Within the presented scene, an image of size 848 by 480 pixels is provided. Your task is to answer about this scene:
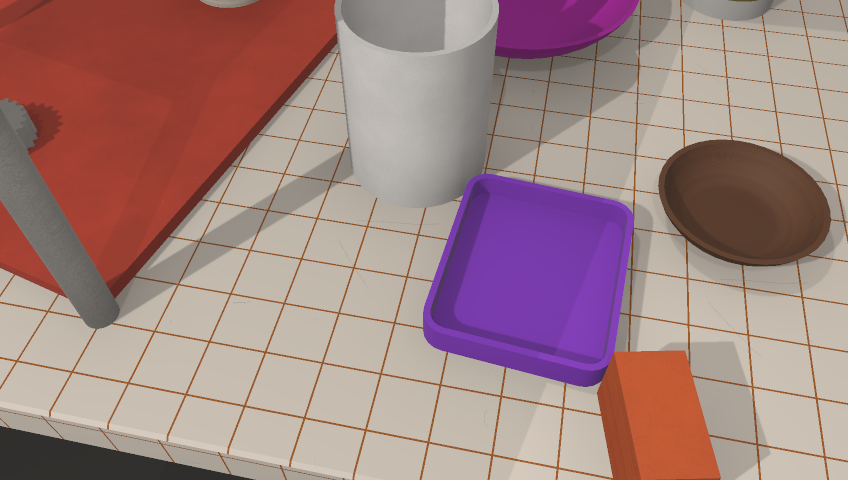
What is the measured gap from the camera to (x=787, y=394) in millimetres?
323

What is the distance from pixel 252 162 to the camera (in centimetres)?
41.1

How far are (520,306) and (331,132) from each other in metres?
0.159

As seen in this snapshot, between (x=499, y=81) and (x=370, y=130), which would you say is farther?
(x=499, y=81)

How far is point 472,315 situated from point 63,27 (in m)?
0.339

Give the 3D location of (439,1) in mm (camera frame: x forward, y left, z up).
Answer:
(372, -8, 122)

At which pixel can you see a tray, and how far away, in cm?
(532, 279), 35.8 cm

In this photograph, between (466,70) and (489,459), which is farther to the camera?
(466,70)

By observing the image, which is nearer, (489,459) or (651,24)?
(489,459)

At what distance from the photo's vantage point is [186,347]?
0.337 metres

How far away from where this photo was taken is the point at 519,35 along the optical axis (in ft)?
1.569

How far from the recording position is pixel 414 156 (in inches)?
14.17

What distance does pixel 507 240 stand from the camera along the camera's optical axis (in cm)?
37.3

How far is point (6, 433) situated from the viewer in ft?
3.472

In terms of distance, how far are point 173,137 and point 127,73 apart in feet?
0.227

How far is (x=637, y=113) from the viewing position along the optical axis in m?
0.438

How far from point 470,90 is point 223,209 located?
5.86 inches

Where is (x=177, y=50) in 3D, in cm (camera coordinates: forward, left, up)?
(46.1, 15.7, 12.0)
